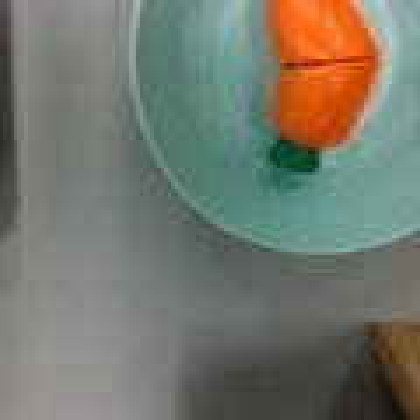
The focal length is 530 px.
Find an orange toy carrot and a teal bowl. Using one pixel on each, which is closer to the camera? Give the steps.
Orange toy carrot: at (299, 29), depth ≈ 18.2 cm
Teal bowl: at (204, 71), depth ≈ 20.5 cm
Compare the depths: 18.2 < 20.5
Closer to the camera: orange toy carrot
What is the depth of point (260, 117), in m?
0.214
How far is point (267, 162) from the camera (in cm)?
21.8
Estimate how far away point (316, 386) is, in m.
0.264
